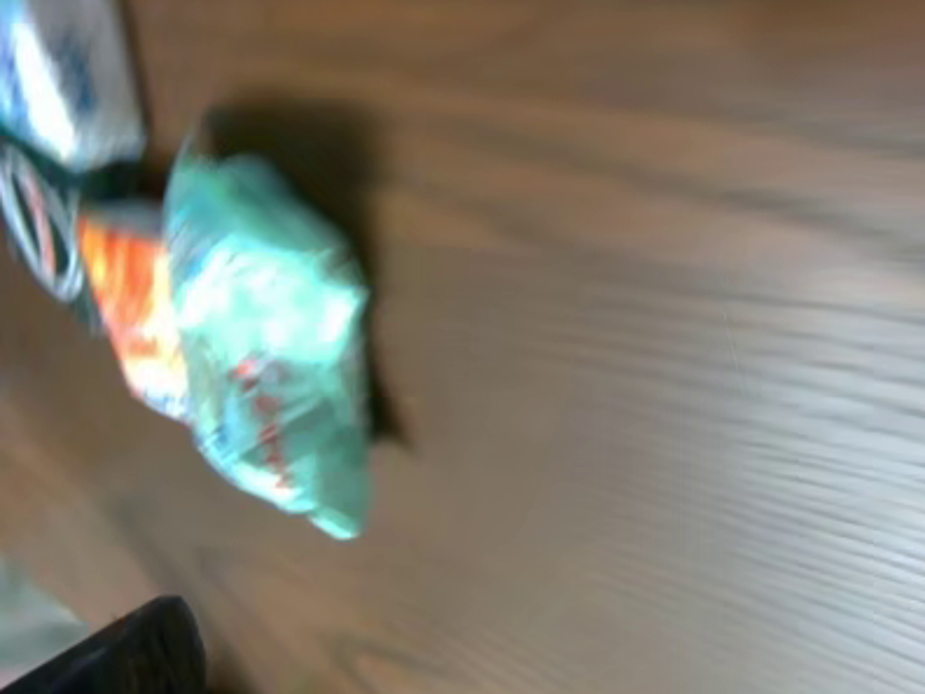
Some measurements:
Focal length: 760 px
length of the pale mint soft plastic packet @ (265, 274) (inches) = 4
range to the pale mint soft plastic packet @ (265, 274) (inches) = 8
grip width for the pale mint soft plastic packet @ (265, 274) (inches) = 2
